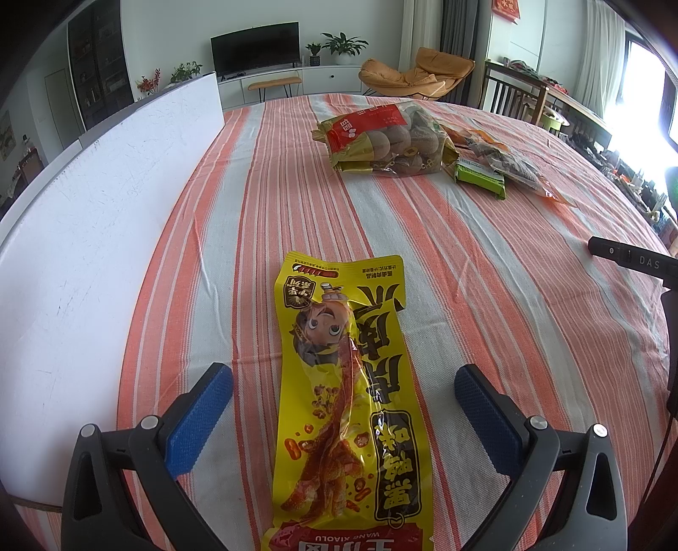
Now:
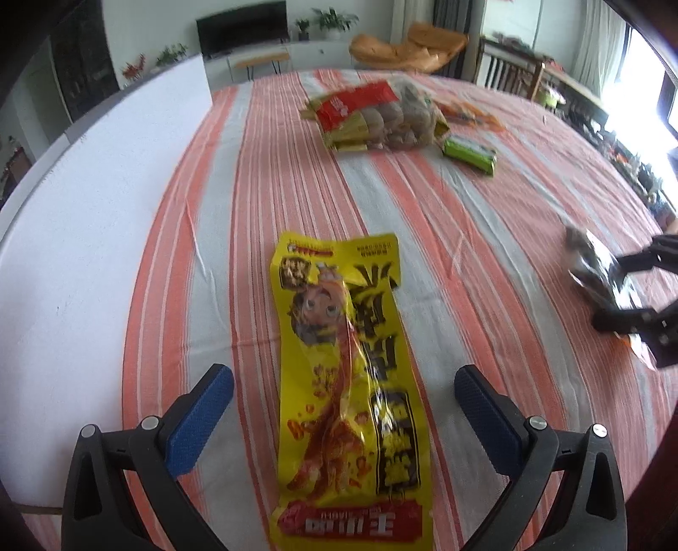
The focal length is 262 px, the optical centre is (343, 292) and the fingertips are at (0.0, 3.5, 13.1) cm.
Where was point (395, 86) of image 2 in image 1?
[404, 111]
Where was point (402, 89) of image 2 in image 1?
[411, 114]
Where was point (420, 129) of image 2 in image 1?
[428, 154]
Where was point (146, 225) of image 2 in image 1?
[153, 236]
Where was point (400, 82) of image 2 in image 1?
[409, 107]
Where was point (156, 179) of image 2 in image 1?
[165, 193]
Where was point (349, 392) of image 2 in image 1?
[350, 413]
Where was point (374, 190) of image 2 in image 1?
[381, 213]
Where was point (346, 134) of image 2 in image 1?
[352, 155]
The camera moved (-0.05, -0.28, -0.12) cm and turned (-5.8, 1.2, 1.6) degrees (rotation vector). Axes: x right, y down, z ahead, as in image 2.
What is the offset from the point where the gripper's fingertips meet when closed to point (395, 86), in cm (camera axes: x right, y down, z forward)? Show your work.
Match in image 1: (404, 111)
Lens distortion: too large to triangulate
Estimated depth ≈ 16.7 cm
Right of the camera ≈ 4.4 cm
Down from the camera ≈ -17.3 cm
From the fingertips = (right, down, depth) - fingertips = (4.4, -17.3, 16.7) - (0.0, 3.5, 13.1) = (4.4, -20.8, 3.6) cm
Would the fingertips close on that exact spot? no
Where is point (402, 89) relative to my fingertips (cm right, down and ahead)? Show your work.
Match in image 1: (411, 114)
Lens distortion: too large to triangulate
Estimated depth ≈ 16.9 cm
Right of the camera ≈ 5.1 cm
Down from the camera ≈ -17.2 cm
From the fingertips = (right, down, depth) - fingertips = (5.1, -17.2, 16.9) - (0.0, 3.5, 13.1) = (5.1, -20.7, 3.8) cm
Would the fingertips close on that exact spot? no
